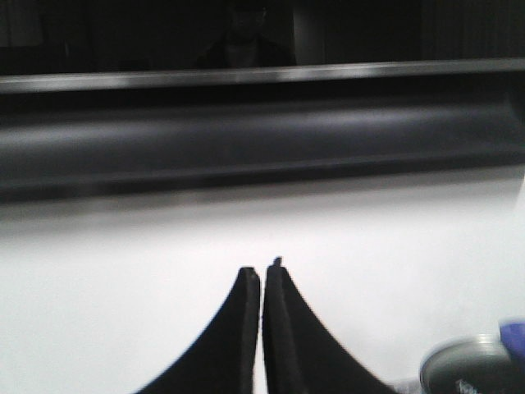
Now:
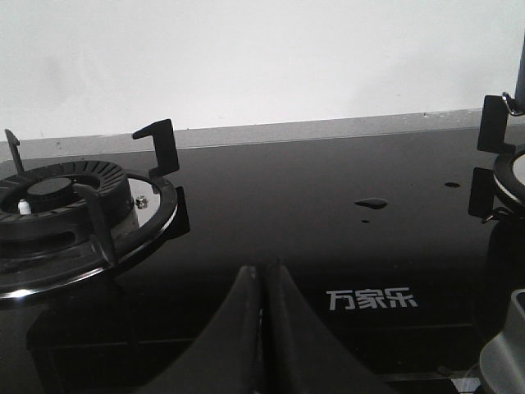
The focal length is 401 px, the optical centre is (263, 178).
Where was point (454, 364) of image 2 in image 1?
out of view
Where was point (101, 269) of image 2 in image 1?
out of view
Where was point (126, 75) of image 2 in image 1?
[50, 379]
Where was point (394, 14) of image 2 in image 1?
[317, 305]
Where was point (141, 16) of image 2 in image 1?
[72, 322]
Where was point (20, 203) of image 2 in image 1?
out of view
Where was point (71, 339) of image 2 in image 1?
out of view
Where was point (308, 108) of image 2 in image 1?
out of view
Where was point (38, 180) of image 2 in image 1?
out of view
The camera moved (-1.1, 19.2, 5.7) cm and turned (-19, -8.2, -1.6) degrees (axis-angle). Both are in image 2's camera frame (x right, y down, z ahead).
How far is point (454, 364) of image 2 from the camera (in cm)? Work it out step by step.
In image 1: out of view, so can't triangulate
Estimated depth ≈ 17.6 cm
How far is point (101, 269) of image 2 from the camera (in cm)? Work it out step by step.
In image 1: out of view, so can't triangulate
Estimated depth ≈ 25.8 cm
